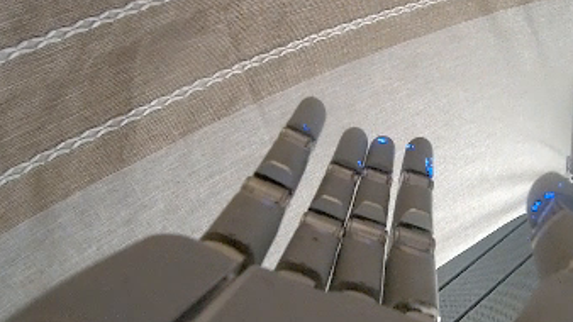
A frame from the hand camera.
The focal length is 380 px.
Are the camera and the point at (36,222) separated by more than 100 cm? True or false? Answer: False.
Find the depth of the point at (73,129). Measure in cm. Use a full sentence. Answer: Along the camera's viewing axis, the point at (73,129) is 56.7 cm out.
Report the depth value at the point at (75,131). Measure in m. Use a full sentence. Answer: In this image, the depth of the point at (75,131) is roughly 0.568 m.
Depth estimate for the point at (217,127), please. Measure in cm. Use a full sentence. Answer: The point at (217,127) is at a depth of 61.8 cm.
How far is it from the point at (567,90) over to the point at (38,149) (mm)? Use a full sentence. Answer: From the point at (567,90) to the point at (38,149) it is 1090 mm.
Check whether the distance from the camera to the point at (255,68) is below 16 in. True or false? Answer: False.
